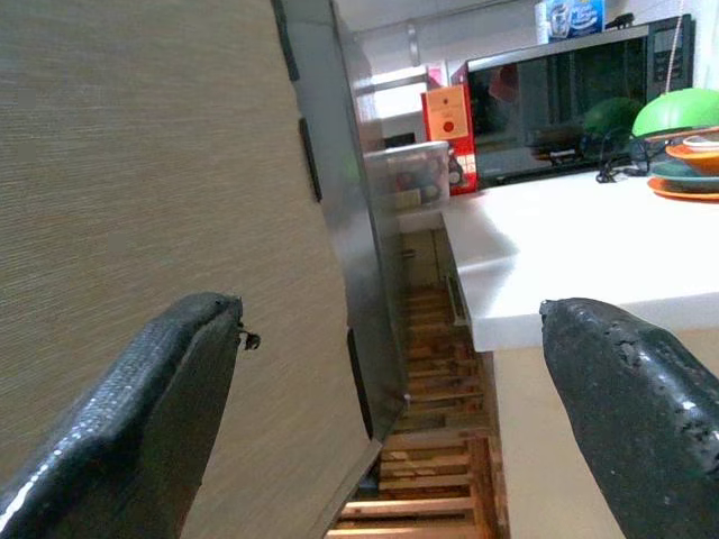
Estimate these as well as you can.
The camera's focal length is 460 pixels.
(1) Any microwave in view? Return JSON.
Solution: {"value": true}
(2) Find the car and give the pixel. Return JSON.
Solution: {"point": null}
(3) Which of pixel <513, 475> and pixel <543, 144> is the camera farther from? Return JSON.
Solution: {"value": "pixel <543, 144>"}
(4) Which is closest to the camera between pixel <701, 125> and pixel <494, 179>? Return JSON.
Solution: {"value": "pixel <701, 125>"}
